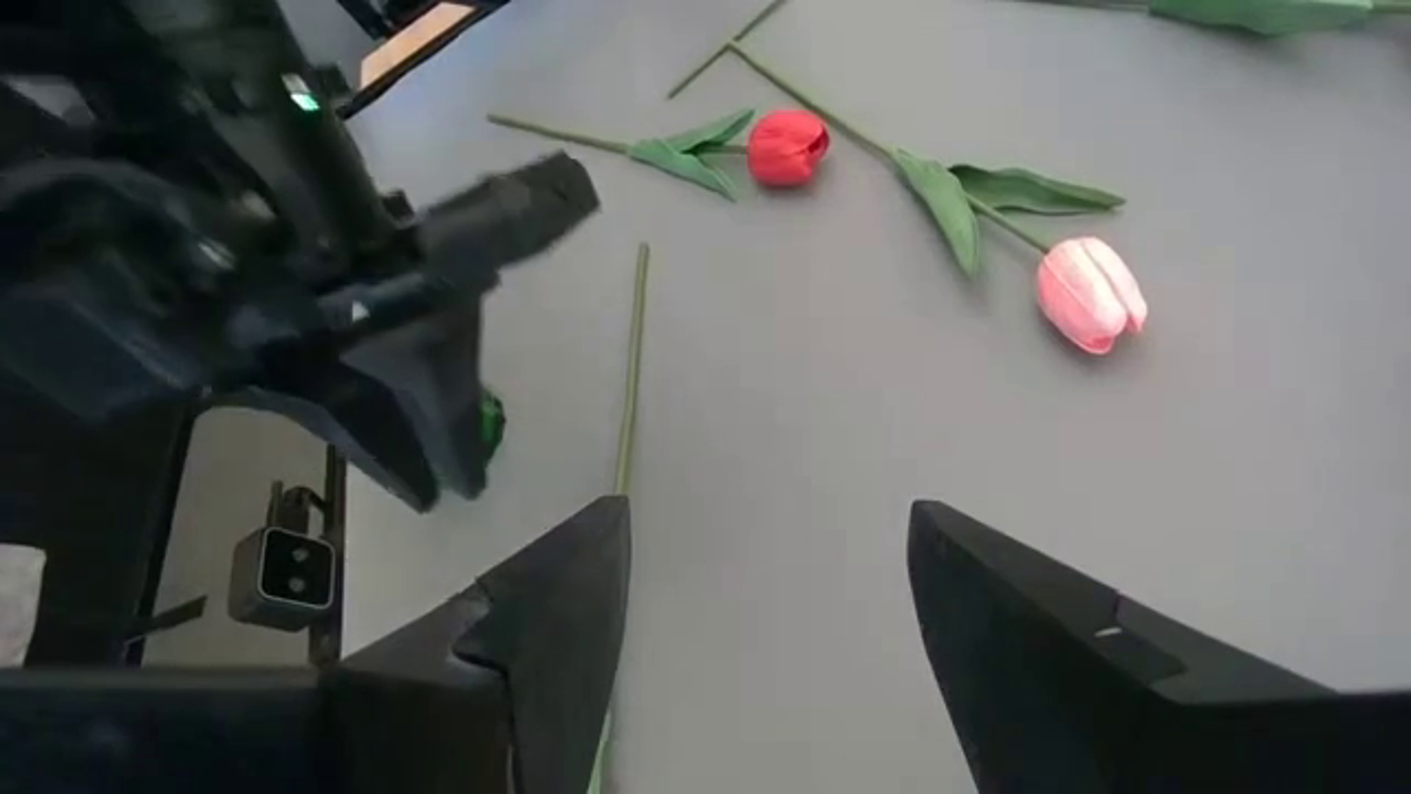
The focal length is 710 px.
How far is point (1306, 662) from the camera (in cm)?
21.0
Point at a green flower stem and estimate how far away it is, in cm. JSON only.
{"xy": [772, 76], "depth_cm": 44.2}
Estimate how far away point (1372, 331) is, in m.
0.242
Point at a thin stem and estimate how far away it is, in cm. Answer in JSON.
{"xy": [644, 252], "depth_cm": 42.2}
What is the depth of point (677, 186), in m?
0.437
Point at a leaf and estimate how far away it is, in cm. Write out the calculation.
Pixel: (1010, 188)
Edges: (962, 183), (1122, 202)
Size in pixels = √((1122 − 962)² + (202 − 183)²) = 161 px
Real size ≈ 6.8 cm
Distance = focal length × real size ÷ size in pixels = 710 × 6.8 ÷ 161 = 30.0 cm
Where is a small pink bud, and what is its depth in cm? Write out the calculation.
Pixel: (1090, 296)
Edges: (1056, 245), (1115, 336)
Size in pixels = √((1115 − 1056)² + (336 − 245)²) = 108 px
Real size ≈ 4.3 cm
Distance = focal length × real size ÷ size in pixels = 710 × 4.3 ÷ 108 = 28.3 cm
